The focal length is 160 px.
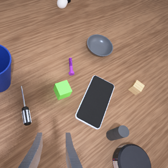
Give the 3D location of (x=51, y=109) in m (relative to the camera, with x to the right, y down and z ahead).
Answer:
(-0.087, 0.070, 0.416)

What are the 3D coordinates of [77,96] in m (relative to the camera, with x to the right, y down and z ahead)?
(-0.021, 0.036, 0.457)

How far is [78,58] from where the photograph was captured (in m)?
0.519

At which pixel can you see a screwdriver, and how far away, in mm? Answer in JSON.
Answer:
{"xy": [25, 112], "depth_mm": 373}

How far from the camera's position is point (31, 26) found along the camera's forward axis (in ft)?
1.703

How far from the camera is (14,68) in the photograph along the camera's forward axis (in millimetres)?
435

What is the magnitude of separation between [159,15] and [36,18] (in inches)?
21.68

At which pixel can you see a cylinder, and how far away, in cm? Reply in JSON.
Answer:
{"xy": [117, 133], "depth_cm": 37.8}

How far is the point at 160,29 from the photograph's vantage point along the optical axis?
71.2 cm

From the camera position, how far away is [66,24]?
22.46 inches

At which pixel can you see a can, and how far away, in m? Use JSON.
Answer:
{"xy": [130, 157], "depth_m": 0.390}

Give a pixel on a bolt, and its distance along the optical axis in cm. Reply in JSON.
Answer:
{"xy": [71, 67], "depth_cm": 47.9}

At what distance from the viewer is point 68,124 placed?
413 millimetres

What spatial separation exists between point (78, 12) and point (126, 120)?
0.434 meters

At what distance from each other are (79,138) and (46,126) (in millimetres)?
91

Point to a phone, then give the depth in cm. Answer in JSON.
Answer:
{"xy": [95, 102], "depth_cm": 45.7}

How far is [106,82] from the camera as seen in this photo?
19.62 inches

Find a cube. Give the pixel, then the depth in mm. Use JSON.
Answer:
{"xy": [62, 89], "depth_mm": 412}

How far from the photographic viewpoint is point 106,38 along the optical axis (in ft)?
1.844
